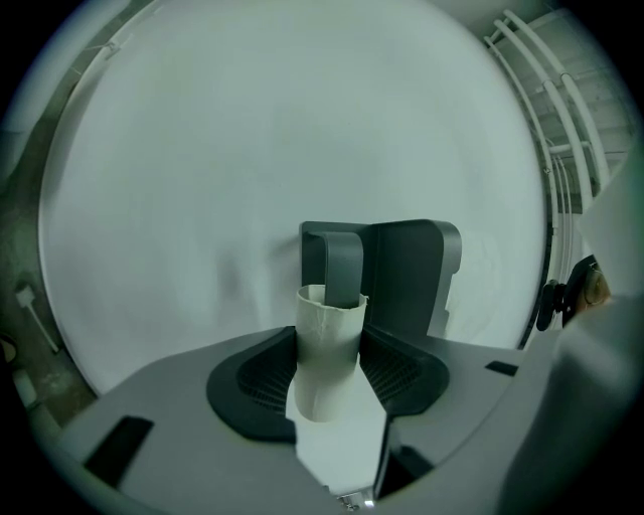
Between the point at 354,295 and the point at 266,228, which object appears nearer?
the point at 354,295

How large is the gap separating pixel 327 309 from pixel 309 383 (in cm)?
5.9

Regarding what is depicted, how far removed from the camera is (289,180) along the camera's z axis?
5.41 inches

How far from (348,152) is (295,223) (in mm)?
98

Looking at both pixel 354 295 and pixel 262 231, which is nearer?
pixel 354 295

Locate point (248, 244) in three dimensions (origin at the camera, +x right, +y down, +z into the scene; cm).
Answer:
(-7.3, -1.1, 13.9)

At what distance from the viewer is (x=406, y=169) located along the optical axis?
163 millimetres

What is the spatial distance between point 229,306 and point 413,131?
0.32 metres

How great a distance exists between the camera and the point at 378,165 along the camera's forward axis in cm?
15.4

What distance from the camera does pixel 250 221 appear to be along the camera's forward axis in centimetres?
13.6

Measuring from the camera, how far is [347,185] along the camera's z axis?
0.15 m

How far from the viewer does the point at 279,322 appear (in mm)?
158

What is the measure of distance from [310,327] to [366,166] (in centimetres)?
16.7

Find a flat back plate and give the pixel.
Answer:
(407, 271)

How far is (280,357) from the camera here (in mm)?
69

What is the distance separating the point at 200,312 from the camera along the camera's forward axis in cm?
13.8

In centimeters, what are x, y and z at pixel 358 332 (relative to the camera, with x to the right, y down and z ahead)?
(2.0, 4.3, 7.9)

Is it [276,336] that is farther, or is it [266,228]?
[266,228]
